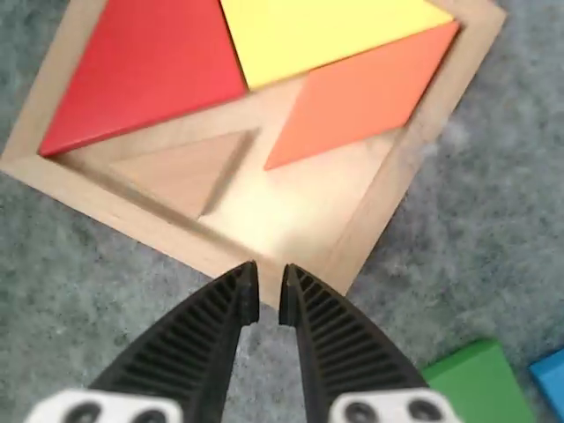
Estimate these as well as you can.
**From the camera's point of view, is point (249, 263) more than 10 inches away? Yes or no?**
No

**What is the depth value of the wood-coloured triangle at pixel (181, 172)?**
Its depth is about 5.4 inches.

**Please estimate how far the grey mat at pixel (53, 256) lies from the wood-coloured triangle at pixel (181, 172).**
Close to 2.2 inches.

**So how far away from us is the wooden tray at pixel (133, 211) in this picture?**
It's 5.3 inches away.

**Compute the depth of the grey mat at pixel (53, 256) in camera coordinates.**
The grey mat at pixel (53, 256) sits about 5.6 inches away.

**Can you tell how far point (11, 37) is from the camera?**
I'd estimate 5.2 inches.

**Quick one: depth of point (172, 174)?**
I'd estimate 5.4 inches.

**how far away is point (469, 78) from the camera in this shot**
Around 5.2 inches.

